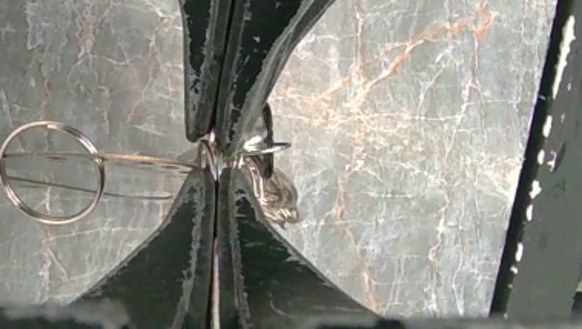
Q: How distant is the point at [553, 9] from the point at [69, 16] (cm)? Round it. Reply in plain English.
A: The point at [69, 16] and the point at [553, 9] sit about 25 cm from each other.
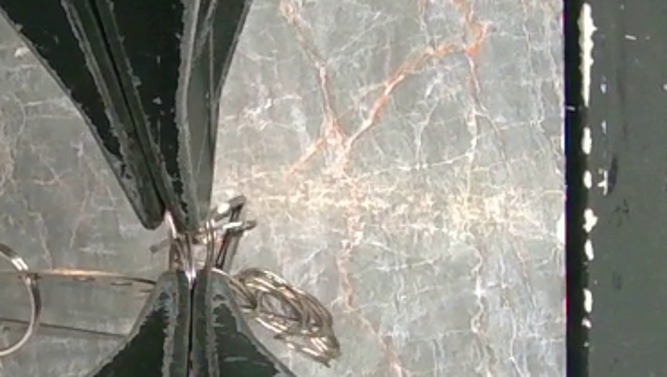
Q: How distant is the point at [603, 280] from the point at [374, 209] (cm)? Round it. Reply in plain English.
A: The point at [374, 209] and the point at [603, 280] sit about 10 cm from each other.
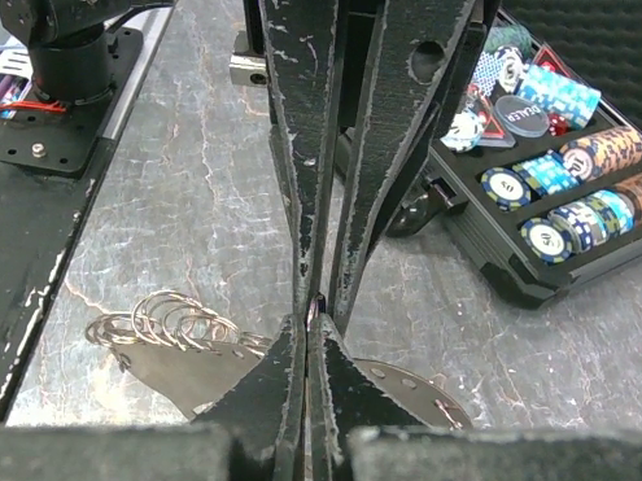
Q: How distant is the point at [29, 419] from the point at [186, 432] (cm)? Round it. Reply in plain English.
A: The point at [186, 432] and the point at [29, 419] sit about 35 cm from each other.
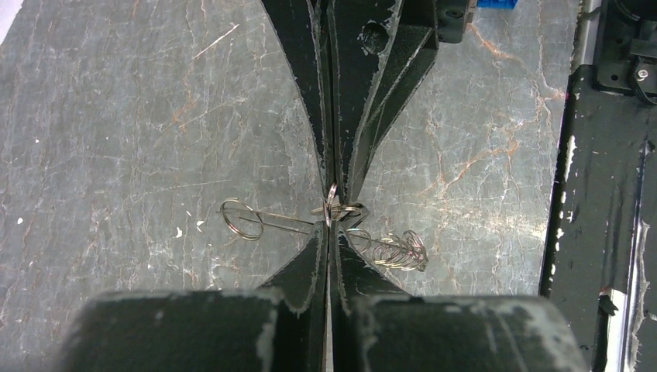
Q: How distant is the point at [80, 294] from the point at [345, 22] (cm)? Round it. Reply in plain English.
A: The point at [345, 22] and the point at [80, 294] sit about 41 cm from each other.
